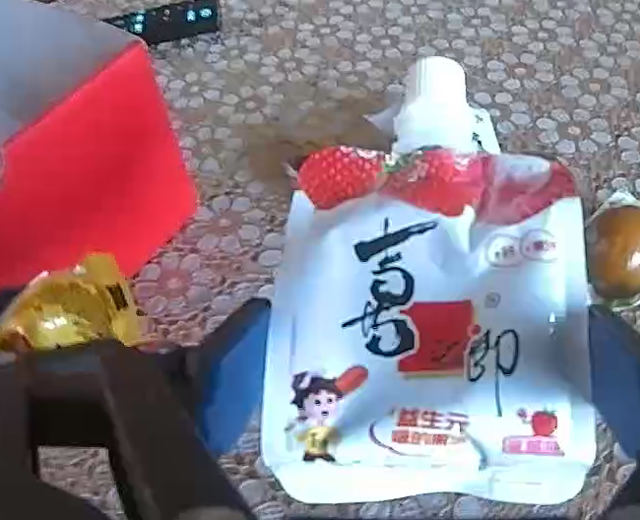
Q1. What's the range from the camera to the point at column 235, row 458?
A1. 11.6 inches, roughly.

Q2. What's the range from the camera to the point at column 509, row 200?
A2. 5.7 inches, roughly.

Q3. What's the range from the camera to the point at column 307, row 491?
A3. 5.4 inches, roughly.

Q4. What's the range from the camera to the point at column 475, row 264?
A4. 5.5 inches, roughly.

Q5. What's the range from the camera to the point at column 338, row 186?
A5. 6.2 inches, roughly.

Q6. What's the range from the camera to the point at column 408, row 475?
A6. 5.1 inches, roughly.

